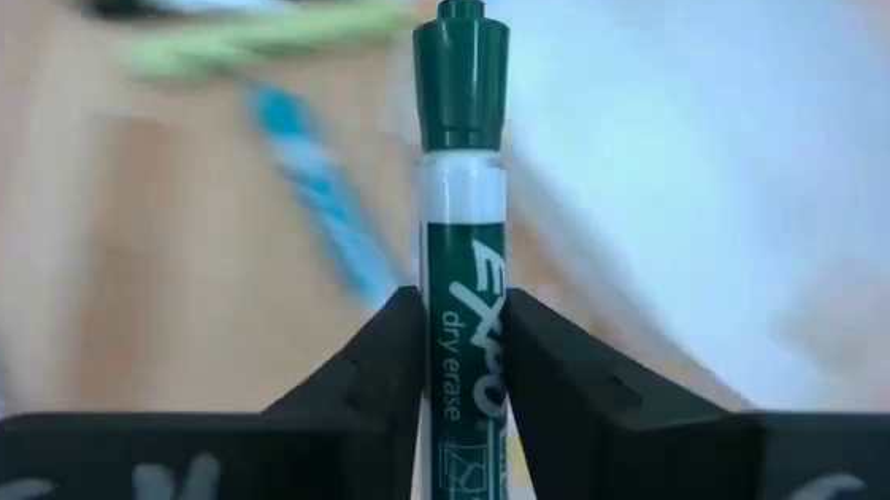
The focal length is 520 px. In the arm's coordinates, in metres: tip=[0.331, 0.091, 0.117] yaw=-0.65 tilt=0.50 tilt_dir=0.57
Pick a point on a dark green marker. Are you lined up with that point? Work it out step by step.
Dark green marker: at (460, 167)
Going straight down, the gripper lands at: (462, 304)
Error right in the picture ≈ -0.007 m
Error up in the picture ≈ 0.025 m
Picture right, in the arm's axes = (cos(yaw), sin(yaw)) = (cos(-0.65), sin(-0.65)) = (0.796, -0.605)
Picture up, in the arm's axes = (-sin(yaw), cos(yaw)) = (0.605, 0.796)
Move = error right × picture right + error up × picture up = -0.007 × (0.796, -0.605) + 0.025 × (0.605, 0.796) = (0.010, 0.024) m
Target = tip + move = (0.331, 0.091) + (0.010, 0.024) = (0.341, 0.115) m
Distance to move = √(0.010² + 0.024²) = 0.026 m
Lined up (within 0.02 m)? 0.026 ≥ 0.02, so no
